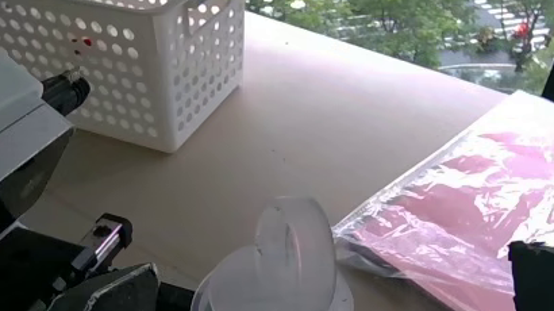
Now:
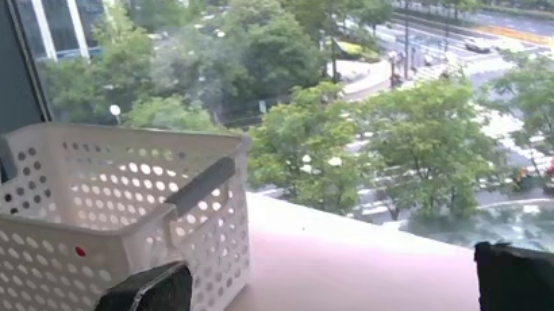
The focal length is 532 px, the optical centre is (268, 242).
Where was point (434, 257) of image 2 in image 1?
[403, 104]
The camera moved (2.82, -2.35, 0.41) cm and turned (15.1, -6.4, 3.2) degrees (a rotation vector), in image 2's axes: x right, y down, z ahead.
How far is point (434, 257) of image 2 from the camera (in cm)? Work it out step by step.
Same point in image 1: (403, 104)
Lens distortion: small
With the camera's turn undone = (403, 104) rotated by (-15.1, 6.4, -3.2) degrees = (459, 236)
Shift in x = 459 - 434 = 25 px
Pixels from centre = 459 - 268 = 191 px
Depth = (focal length * move right - pixels from centre * move ahead) / shift = (532 * 2.82 - 191 * 0.41) / 25 = (1500.24 - 78.31) / 25 = 1421.93 / 25 = 56.9 cm
